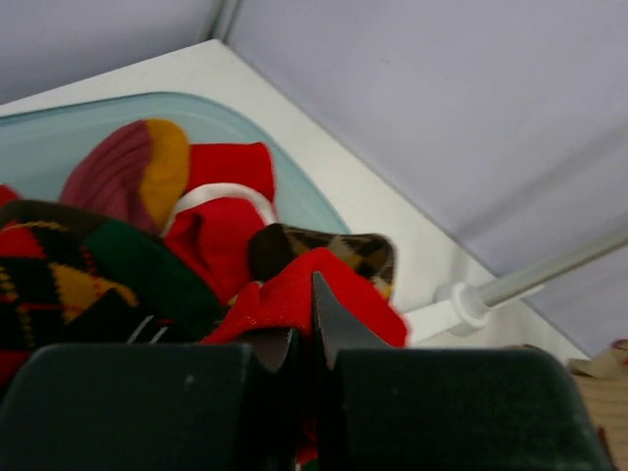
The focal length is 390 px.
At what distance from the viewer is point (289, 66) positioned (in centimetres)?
51.8

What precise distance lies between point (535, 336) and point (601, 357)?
19.1cm

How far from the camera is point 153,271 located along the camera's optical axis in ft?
0.612

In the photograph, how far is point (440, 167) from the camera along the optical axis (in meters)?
0.509

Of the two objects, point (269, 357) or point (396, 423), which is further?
point (269, 357)

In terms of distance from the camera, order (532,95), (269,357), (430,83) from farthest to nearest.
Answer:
(430,83)
(532,95)
(269,357)

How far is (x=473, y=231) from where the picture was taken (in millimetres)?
542

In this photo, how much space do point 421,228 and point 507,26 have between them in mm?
242

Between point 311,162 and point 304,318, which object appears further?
point 311,162

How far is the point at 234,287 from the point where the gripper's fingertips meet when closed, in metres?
0.076

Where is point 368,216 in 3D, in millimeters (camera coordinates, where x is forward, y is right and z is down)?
(461, 64, -25)

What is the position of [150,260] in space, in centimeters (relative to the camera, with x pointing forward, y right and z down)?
(18.7, -8.0, 1.1)

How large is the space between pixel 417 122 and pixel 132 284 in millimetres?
415

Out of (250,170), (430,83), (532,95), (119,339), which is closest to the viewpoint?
(119,339)

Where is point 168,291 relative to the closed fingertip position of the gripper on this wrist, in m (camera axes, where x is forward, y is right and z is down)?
(0.038, -0.068, 0.008)

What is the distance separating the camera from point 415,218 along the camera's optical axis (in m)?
0.510

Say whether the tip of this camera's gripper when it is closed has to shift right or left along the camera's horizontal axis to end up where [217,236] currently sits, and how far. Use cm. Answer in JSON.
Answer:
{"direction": "left", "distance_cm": 5.1}

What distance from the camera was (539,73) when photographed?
406 millimetres

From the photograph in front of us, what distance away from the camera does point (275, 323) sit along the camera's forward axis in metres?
0.094

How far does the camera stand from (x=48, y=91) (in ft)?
1.108

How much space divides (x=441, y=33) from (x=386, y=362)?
476 mm

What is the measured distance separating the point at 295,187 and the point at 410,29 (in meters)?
0.269

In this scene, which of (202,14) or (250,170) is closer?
(250,170)

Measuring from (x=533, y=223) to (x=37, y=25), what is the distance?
56.8 centimetres

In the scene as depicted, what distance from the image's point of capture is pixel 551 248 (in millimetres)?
507

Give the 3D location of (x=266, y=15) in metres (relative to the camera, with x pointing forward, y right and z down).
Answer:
(0.493, -0.063, -0.287)

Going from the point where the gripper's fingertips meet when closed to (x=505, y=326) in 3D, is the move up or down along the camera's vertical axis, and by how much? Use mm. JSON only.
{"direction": "down", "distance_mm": 93}
